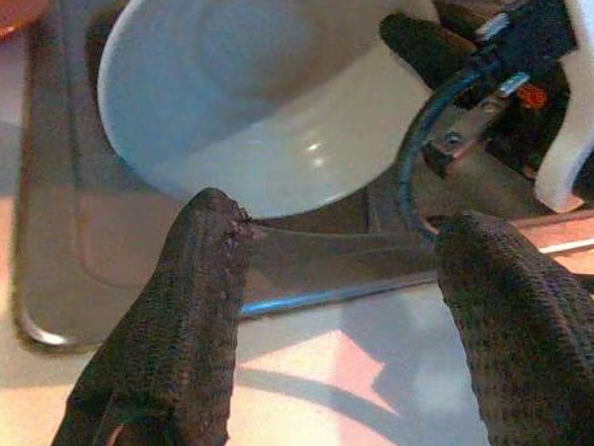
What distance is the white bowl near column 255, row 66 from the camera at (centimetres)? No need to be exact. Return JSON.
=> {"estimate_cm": 27}
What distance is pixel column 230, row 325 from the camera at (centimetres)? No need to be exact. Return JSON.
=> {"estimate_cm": 8}
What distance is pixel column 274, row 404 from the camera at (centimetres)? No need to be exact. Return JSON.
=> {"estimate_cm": 17}
